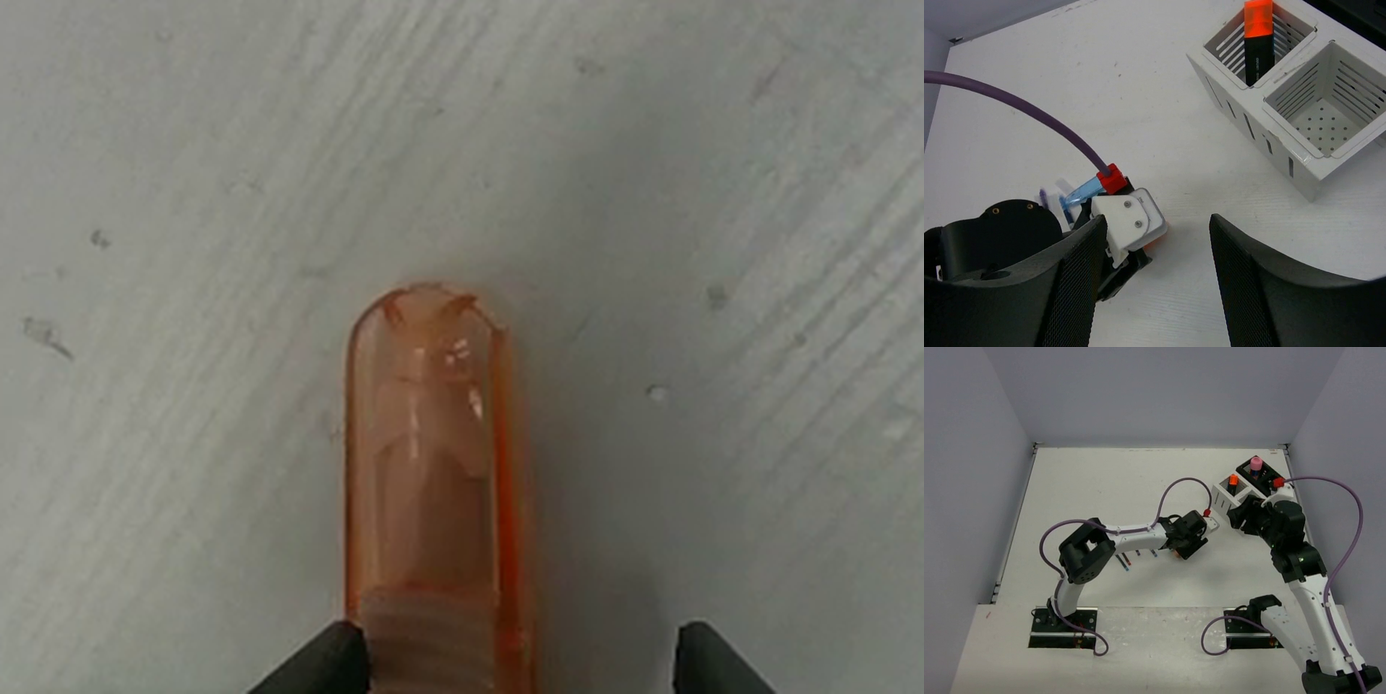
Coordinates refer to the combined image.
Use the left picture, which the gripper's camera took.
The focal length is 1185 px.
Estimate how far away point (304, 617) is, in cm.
16.0
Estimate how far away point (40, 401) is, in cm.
15.1
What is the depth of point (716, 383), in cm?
14.9
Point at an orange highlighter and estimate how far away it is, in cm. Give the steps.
Position in the image: (443, 495)
Edge pixels: (346, 605), (534, 600)
Span in the image = √((534 - 346)² + (605 - 600)²) = 188 px
Actual span ≈ 2.4 cm
Depth = focal length × actual span / span in the image = 1185 × 2.4 / 188 = 15.1 cm
